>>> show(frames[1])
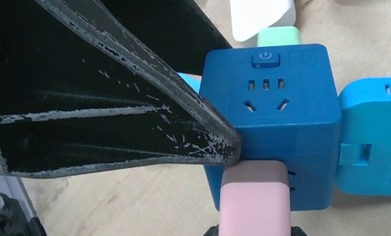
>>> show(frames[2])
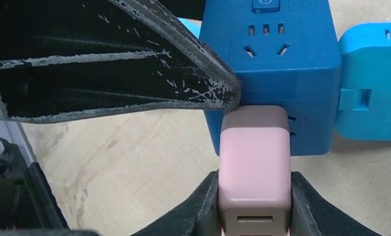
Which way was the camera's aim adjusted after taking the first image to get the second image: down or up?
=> Down.
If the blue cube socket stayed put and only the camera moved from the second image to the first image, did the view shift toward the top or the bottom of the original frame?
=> The top.
